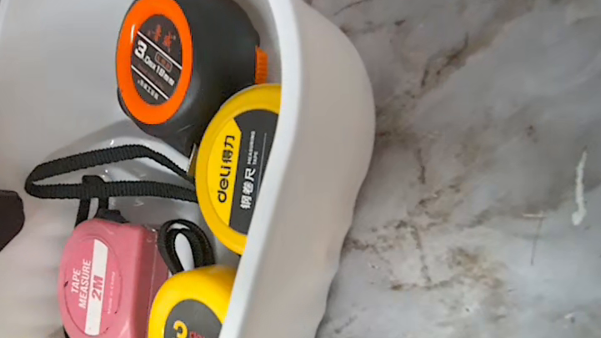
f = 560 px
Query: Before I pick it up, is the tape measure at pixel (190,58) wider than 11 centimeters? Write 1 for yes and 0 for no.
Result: 0
